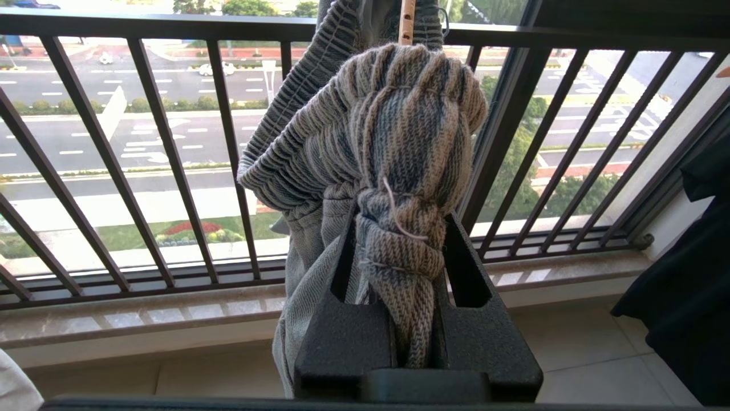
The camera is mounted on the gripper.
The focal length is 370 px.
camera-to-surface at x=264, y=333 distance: 1.45 meters
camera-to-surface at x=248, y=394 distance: 1.36 meters
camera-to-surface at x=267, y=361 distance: 1.46 meters
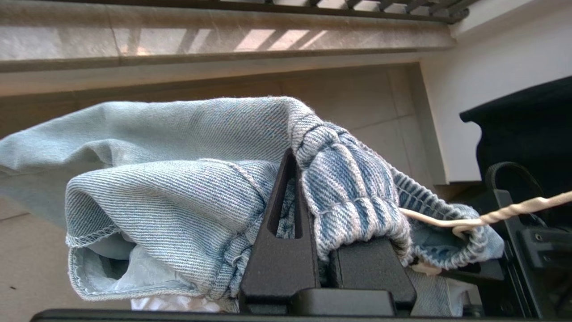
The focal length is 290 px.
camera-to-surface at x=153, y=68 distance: 0.69 meters
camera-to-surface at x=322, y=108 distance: 1.32 meters
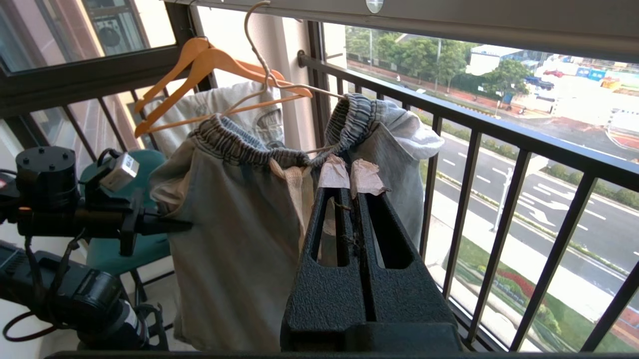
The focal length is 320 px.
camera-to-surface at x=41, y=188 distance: 0.41 meters
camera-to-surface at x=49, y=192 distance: 0.42 meters
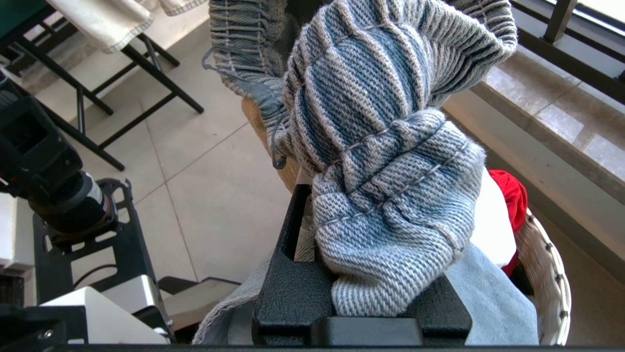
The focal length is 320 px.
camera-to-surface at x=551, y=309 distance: 0.39 meters
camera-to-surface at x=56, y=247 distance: 0.53 meters
